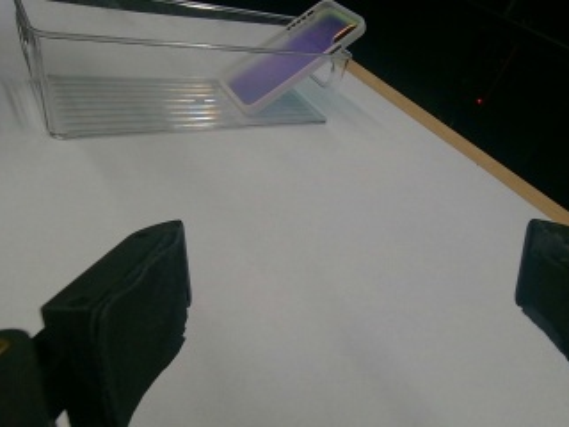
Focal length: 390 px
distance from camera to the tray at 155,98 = 35.2 cm
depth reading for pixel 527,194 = 43.0 cm
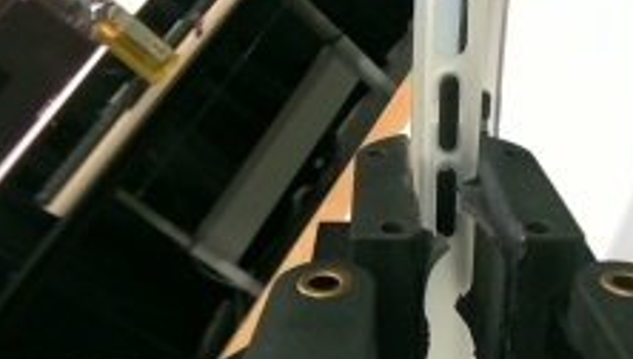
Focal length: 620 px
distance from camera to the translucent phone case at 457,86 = 10.2 cm
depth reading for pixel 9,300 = 100.2 cm
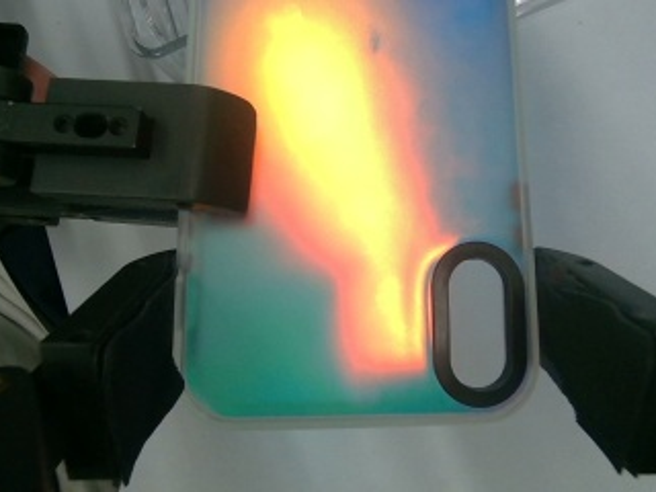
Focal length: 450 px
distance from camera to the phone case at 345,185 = 8.2 cm
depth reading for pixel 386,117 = 8.3 cm
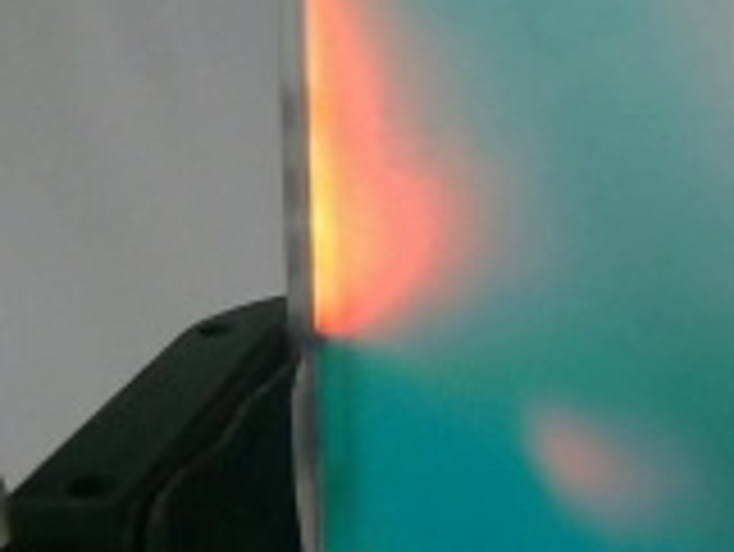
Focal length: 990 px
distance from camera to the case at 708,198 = 7.5 cm
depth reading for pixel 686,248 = 7.6 cm
